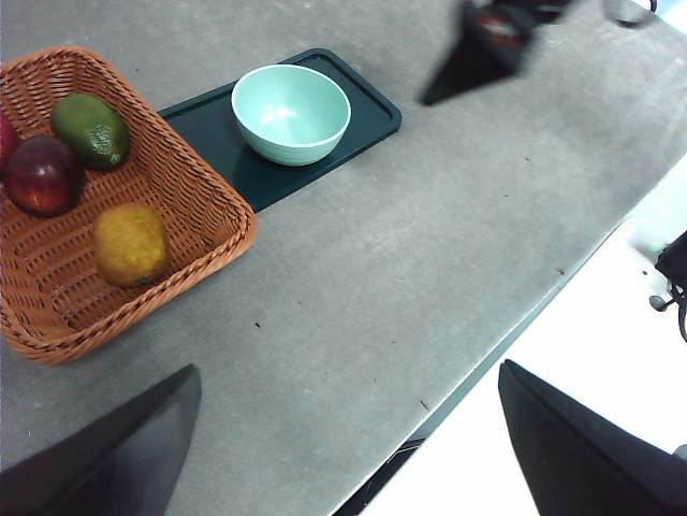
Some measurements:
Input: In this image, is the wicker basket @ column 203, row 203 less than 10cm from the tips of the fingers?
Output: no
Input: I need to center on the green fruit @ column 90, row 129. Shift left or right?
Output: It's left for the green fruit @ column 90, row 129.
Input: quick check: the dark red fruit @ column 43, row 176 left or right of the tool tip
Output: It's left for the dark red fruit @ column 43, row 176.
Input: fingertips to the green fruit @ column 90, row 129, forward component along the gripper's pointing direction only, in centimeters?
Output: 33.8cm forward.
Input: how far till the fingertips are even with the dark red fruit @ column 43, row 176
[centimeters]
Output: I'd say 28.9cm.
